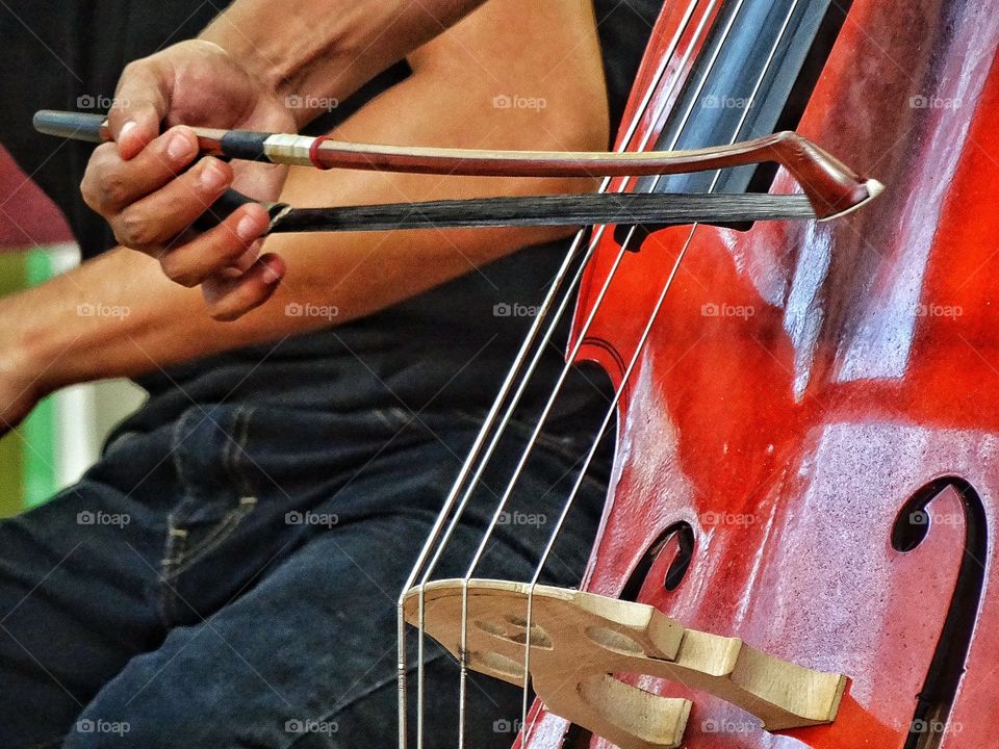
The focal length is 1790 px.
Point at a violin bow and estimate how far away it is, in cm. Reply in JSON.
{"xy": [521, 210], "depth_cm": 131.2}
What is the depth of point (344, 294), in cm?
184.1
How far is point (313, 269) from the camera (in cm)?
182.9
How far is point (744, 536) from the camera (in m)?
1.254
